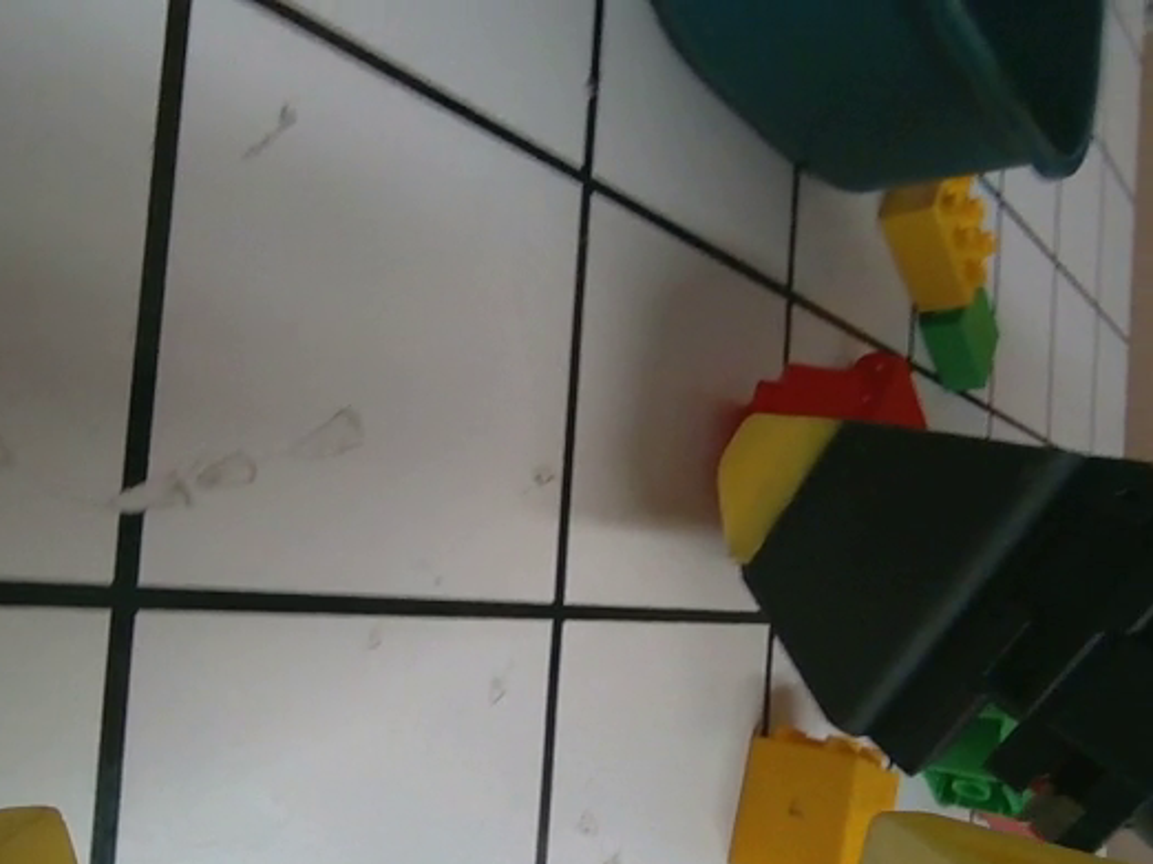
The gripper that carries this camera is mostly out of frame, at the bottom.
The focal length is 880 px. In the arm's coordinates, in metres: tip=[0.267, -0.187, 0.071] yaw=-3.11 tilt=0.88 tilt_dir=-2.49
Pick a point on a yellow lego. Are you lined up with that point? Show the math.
Yellow lego: at (811, 807)
Going straight down, the gripper lands at: (190, 752)
Gap right in the picture ≈ 0.172 m
Gap up in the picture ≈ -0.040 m
Picture right, in the arm's axes = (cos(yaw), sin(yaw)) = (cos(-3.11), sin(-3.11)) = (-1.000, -0.032)
Picture up, in the arm's axes = (-sin(yaw), cos(yaw)) = (0.032, -1.000)
Move = gap right × picture right + gap up × picture up = 0.172 × (-1.000, -0.032) + (-0.040) × (0.032, -1.000) = (-0.173, 0.034) m
New position = tip + move = (0.267, -0.187) + (-0.173, 0.034) = (0.094, -0.153) m
Distance to move = √((-0.173)² + 0.034²) = 0.176 m
Lined up (within 0.02 m)? 0.176 ≥ 0.02, so no
